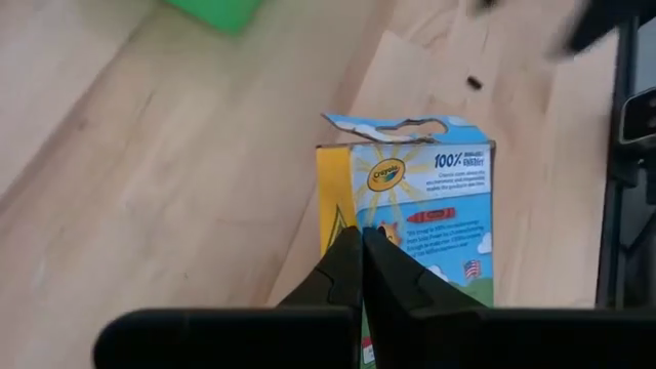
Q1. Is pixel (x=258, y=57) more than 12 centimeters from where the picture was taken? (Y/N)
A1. Y

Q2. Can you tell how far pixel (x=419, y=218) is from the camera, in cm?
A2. 11.9 centimeters

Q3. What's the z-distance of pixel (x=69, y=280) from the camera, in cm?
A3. 15.6 centimeters

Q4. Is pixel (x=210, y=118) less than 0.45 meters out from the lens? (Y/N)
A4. Y

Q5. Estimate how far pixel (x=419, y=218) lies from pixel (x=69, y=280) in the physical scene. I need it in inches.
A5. 6.4 inches

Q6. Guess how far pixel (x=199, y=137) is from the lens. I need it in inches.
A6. 7.4 inches

